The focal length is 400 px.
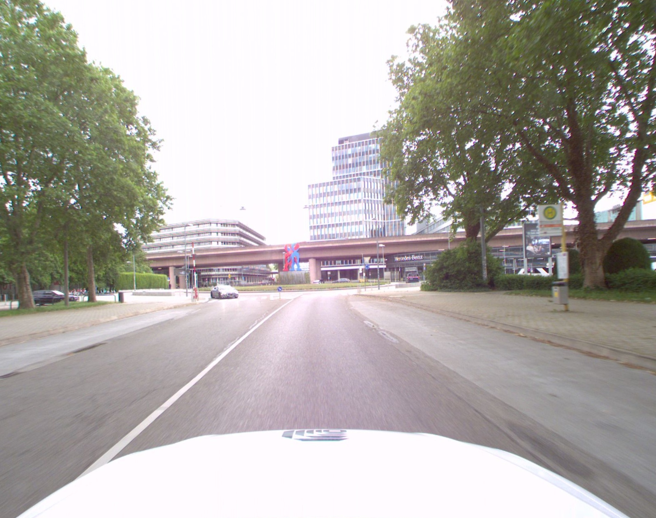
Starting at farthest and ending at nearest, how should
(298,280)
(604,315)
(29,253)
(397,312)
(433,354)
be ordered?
(298,280) > (29,253) > (397,312) > (604,315) > (433,354)

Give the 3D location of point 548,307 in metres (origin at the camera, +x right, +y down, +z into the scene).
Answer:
(7.87, 1.73, 14.55)

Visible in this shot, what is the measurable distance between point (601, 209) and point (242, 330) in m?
18.4

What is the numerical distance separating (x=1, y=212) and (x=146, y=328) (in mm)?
15084

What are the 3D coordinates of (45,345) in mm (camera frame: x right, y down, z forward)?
(-8336, 2517, 11158)

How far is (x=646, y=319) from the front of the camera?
10085 millimetres

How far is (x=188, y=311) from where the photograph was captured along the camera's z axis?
23.9 meters

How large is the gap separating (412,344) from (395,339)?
97 cm

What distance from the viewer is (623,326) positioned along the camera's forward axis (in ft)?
30.0

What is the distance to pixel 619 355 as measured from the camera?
6810 mm

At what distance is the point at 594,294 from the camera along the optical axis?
1859cm

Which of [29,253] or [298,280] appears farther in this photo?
[298,280]

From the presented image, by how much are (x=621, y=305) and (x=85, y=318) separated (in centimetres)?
2227

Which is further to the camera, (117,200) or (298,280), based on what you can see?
(298,280)

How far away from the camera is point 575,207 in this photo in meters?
20.7

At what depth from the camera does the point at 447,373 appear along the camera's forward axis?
640 cm

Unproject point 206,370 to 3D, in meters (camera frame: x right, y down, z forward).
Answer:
(-2.13, 1.92, 6.71)

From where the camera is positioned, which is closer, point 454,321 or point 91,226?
point 454,321

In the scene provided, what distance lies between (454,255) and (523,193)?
1035 cm

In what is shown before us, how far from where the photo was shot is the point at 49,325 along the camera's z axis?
1510cm

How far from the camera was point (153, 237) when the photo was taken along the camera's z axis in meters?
36.8

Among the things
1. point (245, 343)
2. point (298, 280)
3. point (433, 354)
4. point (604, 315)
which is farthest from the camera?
point (298, 280)

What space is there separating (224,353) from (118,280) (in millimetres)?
77434
